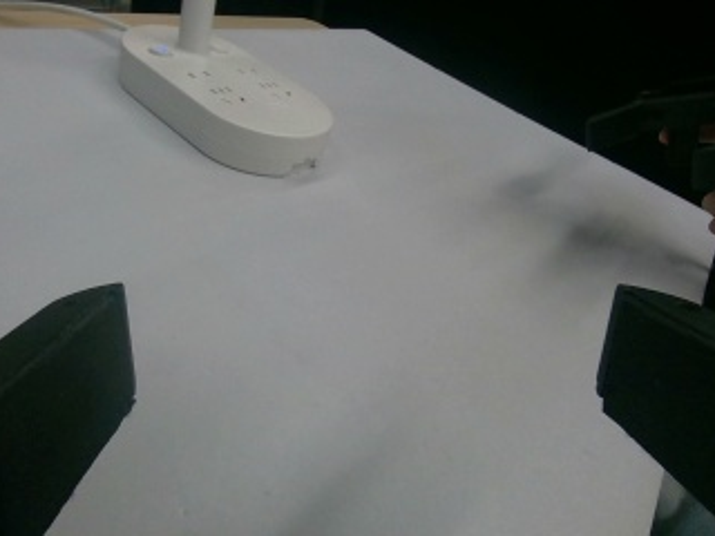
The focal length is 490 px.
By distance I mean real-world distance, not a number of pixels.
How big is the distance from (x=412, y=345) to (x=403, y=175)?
0.175 m

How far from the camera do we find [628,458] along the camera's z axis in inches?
9.20

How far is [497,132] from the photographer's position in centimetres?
52.7

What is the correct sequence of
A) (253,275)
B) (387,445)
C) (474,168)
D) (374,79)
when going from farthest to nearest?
(374,79)
(474,168)
(253,275)
(387,445)

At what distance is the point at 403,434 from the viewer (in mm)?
201

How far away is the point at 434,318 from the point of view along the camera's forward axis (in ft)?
0.863

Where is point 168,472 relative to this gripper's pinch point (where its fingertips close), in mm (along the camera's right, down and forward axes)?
(-63, 60, 42)

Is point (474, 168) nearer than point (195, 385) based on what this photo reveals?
No

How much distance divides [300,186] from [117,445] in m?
0.201

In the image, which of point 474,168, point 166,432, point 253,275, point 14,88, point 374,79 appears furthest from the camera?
point 374,79

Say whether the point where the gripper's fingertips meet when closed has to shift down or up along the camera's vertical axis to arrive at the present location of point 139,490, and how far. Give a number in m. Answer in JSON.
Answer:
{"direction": "down", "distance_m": 0.063}

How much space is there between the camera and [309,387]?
0.202 m

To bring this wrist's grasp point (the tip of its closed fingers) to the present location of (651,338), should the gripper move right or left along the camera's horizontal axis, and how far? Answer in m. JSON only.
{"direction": "right", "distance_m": 0.041}

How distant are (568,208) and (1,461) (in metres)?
0.449

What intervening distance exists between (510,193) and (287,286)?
25.2 centimetres

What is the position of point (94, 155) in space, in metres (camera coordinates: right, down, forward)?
(-0.151, -0.065, 0.268)

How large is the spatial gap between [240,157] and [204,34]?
111mm

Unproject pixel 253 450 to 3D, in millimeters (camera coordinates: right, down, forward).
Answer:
(-38, 66, 172)

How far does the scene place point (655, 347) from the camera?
7.1 cm

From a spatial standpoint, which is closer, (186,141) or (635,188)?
(186,141)

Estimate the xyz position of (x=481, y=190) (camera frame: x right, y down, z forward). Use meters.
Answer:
(0.100, -0.063, 0.404)

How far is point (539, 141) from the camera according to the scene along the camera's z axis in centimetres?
54.6

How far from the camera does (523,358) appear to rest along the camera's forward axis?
26.3cm

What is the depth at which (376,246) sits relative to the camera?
0.294 metres

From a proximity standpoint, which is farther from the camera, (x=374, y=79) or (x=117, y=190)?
(x=374, y=79)

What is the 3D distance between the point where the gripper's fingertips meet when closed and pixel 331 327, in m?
0.120

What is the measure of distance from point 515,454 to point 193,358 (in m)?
0.142
